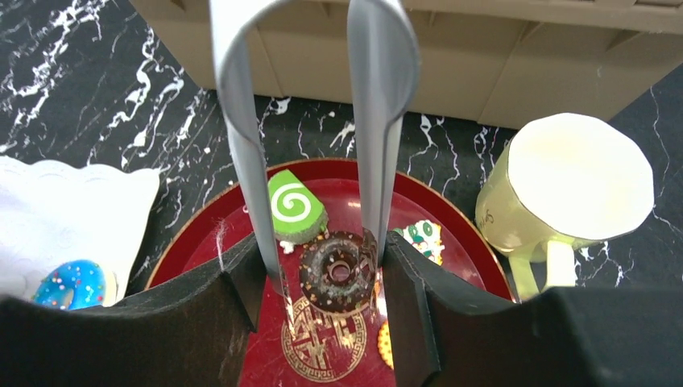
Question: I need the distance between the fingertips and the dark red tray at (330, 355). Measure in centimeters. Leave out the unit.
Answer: 17.0

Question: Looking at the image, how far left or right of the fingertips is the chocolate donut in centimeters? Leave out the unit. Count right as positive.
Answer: +0.5

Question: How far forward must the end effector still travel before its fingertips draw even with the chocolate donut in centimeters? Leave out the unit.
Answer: 5.5

